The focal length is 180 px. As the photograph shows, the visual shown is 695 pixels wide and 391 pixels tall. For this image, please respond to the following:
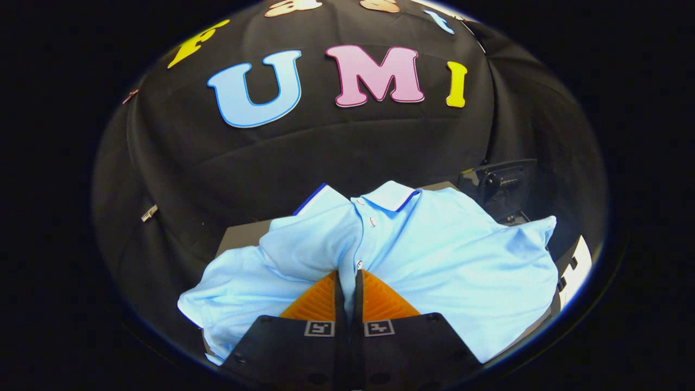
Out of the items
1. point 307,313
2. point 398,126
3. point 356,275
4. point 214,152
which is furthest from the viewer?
point 398,126

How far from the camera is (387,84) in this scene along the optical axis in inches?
19.69

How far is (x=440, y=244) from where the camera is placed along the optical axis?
0.16 metres

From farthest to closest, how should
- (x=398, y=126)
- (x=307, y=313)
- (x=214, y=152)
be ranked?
(x=398, y=126) → (x=214, y=152) → (x=307, y=313)

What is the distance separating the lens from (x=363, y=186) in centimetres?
75.8

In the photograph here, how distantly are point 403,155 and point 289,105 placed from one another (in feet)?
1.66

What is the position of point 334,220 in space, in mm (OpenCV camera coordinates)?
(-18, 22, 185)

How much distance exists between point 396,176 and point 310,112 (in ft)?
1.57

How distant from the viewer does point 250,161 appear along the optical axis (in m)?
0.54

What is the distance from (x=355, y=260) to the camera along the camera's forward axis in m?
0.14

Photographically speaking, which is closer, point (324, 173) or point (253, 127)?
point (253, 127)

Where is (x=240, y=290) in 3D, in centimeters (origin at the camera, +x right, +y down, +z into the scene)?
(-10.7, 9.7, 12.6)

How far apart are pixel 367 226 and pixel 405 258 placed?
0.170 feet

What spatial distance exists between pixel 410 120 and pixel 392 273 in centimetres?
68.5

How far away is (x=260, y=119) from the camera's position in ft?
1.51

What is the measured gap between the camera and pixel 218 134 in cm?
42.7

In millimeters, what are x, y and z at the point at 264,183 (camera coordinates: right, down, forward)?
(-325, -81, 611)

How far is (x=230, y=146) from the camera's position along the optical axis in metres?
0.47

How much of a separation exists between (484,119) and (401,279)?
1081 millimetres

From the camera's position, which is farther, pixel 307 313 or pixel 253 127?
pixel 253 127

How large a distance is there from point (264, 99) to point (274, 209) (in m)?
0.50

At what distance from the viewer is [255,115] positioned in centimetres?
44.2

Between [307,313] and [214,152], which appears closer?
[307,313]
